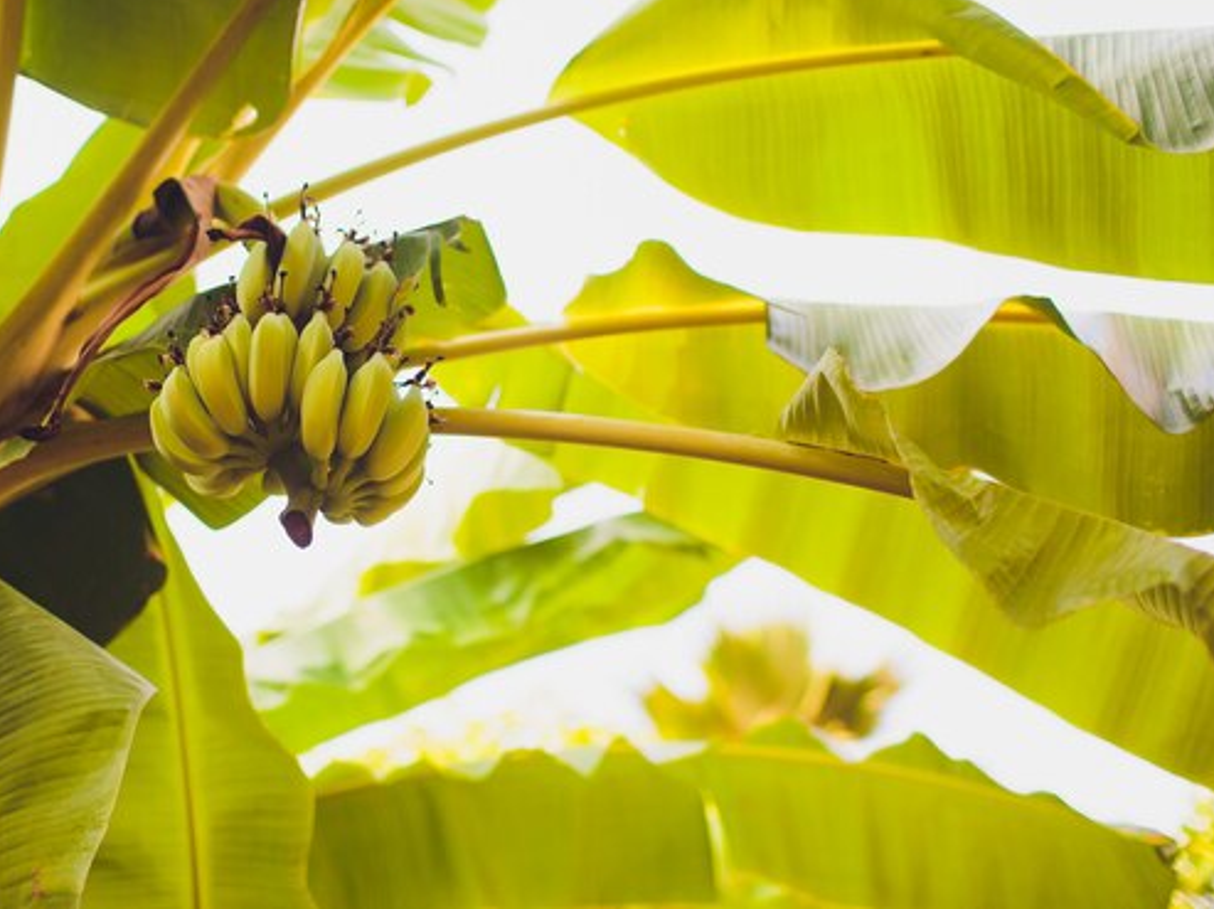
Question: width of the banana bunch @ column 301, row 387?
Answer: 1.0 feet.

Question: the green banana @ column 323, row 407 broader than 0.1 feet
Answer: Yep.

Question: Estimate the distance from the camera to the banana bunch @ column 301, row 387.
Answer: 8.6 feet.

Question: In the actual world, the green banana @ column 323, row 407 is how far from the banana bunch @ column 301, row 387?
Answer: 0.2 feet.

